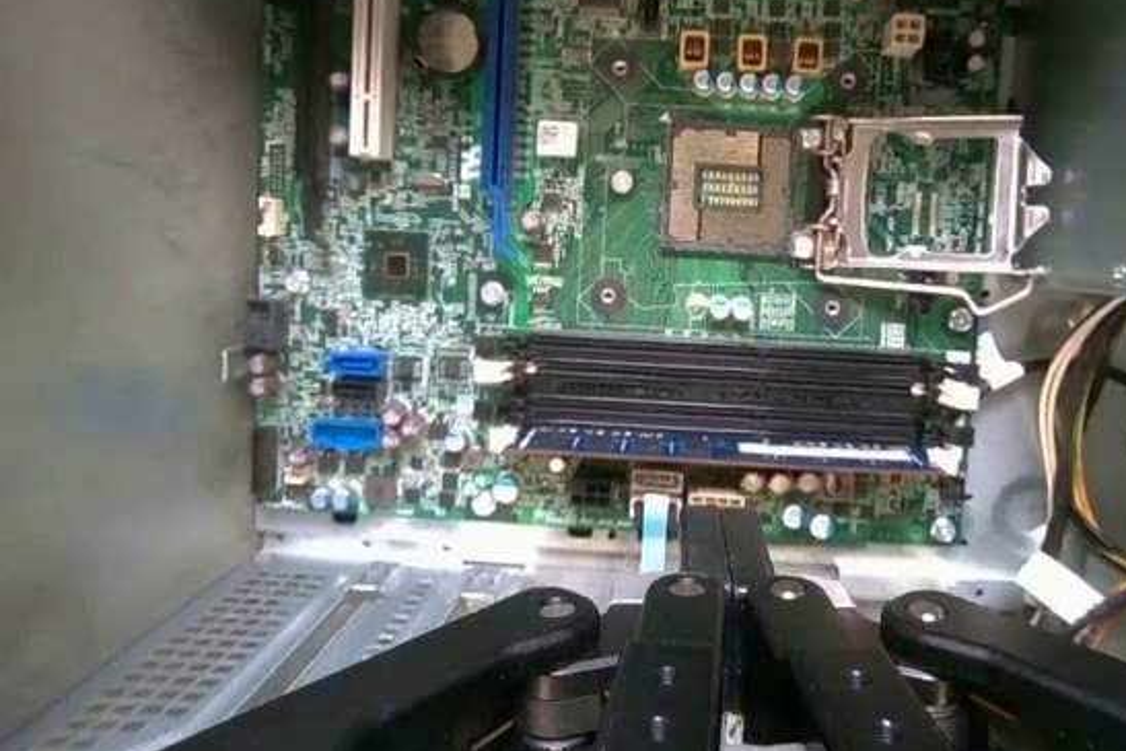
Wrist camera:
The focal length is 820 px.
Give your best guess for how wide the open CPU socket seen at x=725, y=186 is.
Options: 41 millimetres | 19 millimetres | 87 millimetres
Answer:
41 millimetres
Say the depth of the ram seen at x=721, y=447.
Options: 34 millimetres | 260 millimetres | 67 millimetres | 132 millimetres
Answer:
260 millimetres
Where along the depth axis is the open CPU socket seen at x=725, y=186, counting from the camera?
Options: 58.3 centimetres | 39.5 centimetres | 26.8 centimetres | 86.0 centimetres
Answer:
26.8 centimetres
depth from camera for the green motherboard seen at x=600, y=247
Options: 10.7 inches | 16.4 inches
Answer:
10.7 inches
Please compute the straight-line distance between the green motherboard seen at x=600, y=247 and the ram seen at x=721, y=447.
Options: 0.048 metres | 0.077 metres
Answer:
0.077 metres
